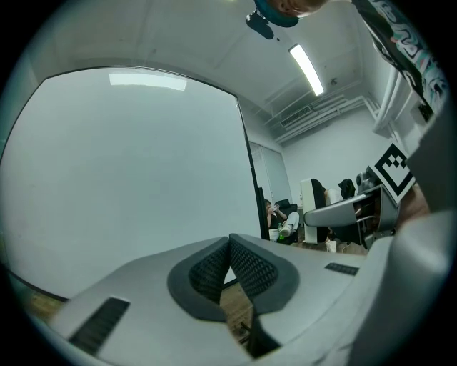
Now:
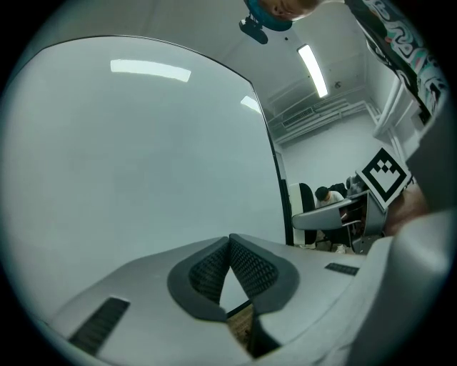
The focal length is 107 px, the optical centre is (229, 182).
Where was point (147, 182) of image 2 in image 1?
[149, 199]
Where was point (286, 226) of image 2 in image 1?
[262, 223]
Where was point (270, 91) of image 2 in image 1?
[267, 92]
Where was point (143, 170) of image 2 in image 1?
[146, 191]
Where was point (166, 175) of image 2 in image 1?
[160, 193]
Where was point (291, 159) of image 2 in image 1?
[291, 158]
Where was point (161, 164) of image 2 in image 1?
[157, 187]
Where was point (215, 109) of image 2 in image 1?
[195, 136]
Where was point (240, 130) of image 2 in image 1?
[217, 150]
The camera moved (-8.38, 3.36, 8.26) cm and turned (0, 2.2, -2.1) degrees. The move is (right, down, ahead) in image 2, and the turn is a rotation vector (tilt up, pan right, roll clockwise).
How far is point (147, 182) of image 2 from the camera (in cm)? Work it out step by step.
Same point in image 1: (149, 199)
Lens distortion: too large to triangulate
Estimated depth ≈ 13.8 cm
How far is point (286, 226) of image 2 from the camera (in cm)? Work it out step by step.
Same point in image 1: (262, 223)
Lens distortion: too large to triangulate
Estimated depth ≈ 32.8 cm
